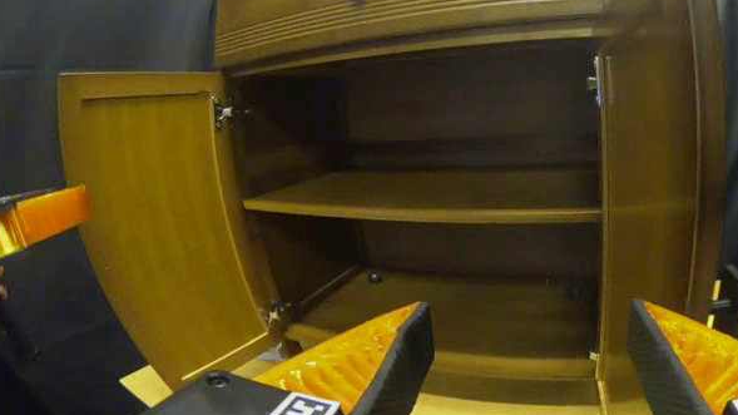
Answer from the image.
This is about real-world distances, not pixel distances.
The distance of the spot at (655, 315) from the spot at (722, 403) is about 0.054 m.
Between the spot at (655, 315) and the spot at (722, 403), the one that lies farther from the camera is the spot at (655, 315).
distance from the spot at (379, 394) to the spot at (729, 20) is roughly 1.314 m
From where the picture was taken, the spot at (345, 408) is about 0.089 m away.
